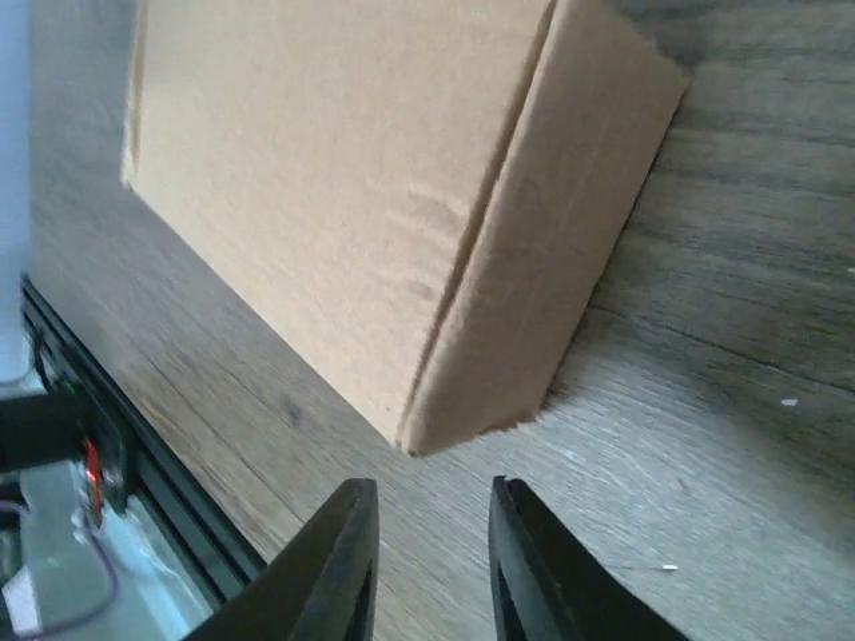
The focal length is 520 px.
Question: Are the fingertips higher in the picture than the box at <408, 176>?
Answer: Nope

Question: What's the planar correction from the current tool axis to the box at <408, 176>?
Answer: Left 0.2 in, up 2.1 in

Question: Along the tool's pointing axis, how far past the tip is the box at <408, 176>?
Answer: 1.3 in

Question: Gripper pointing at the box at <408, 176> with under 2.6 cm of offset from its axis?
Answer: Nope

